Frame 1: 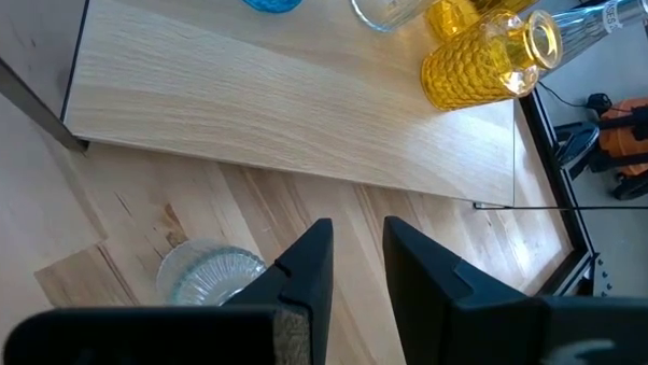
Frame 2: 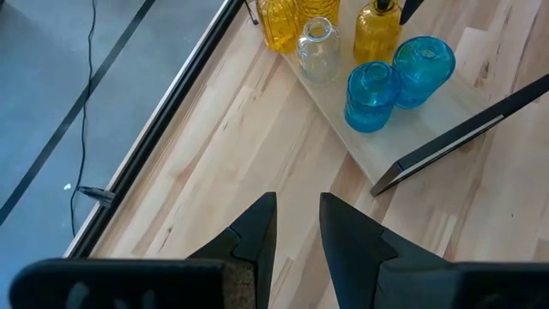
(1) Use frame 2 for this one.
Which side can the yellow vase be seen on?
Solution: Right
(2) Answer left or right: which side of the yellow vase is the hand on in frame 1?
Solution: Left
